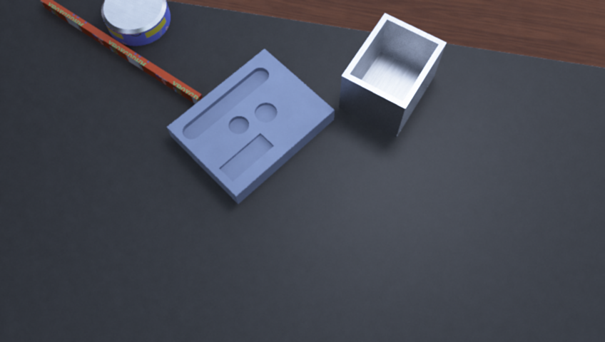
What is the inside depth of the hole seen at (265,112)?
Approx. 0.6 cm

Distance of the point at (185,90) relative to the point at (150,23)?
Approx. 10.5 cm

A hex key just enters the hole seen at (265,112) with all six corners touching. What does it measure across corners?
Approx. 2.7 cm

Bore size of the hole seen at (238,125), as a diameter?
Approx. 2.5 cm

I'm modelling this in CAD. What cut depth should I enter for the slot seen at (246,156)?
Approx. 0.5 cm

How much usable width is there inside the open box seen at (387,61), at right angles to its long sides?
Approx. 7.0 cm

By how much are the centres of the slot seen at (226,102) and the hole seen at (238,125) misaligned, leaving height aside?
Approx. 3.5 cm

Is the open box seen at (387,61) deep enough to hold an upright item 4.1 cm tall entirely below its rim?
Yes

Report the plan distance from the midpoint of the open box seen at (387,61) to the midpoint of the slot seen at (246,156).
Approx. 20.1 cm

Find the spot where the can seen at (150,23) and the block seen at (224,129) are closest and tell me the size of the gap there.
Approx. 12.2 cm

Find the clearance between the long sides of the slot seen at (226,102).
Approx. 2.3 cm

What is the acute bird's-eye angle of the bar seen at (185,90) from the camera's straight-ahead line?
Approx. 54 deg

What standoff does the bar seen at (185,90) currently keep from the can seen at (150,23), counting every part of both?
Approx. 0.5 cm

